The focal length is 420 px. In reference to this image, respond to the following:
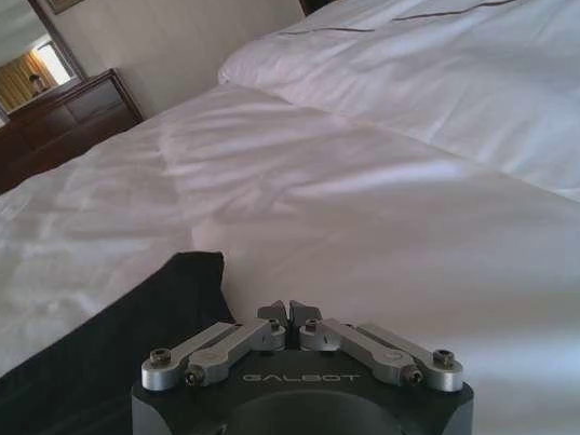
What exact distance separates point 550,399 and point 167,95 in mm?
3585

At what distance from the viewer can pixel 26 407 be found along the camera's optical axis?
28.1cm

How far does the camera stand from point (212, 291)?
1.001 feet

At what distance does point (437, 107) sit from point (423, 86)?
0.168 feet

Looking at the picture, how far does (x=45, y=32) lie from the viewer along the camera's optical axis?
9.792ft

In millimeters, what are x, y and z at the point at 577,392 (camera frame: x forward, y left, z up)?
(174, -114, -70)

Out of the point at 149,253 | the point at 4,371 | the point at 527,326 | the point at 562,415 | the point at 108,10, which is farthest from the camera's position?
the point at 108,10

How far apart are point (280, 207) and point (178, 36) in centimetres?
335.0

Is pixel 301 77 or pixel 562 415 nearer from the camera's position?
pixel 562 415

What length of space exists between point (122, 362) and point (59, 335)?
0.16 meters

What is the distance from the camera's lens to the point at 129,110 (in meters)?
2.94

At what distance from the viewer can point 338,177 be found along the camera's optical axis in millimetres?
401

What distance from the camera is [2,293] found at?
0.58 meters

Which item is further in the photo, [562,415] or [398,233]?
[398,233]

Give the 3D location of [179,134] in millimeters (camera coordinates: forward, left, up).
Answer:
(906, 239, 180)

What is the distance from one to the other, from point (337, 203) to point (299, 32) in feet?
2.61

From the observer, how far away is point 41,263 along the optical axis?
0.60m

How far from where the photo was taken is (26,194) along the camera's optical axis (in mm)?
1185

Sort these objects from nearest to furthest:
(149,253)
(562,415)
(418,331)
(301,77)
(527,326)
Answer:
(562,415), (527,326), (418,331), (149,253), (301,77)

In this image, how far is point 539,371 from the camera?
0.610 ft

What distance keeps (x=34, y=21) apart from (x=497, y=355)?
3.67 metres

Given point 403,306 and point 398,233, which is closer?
point 403,306

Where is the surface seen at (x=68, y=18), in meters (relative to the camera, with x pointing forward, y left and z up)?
(3.029, 1.640, 1.476)
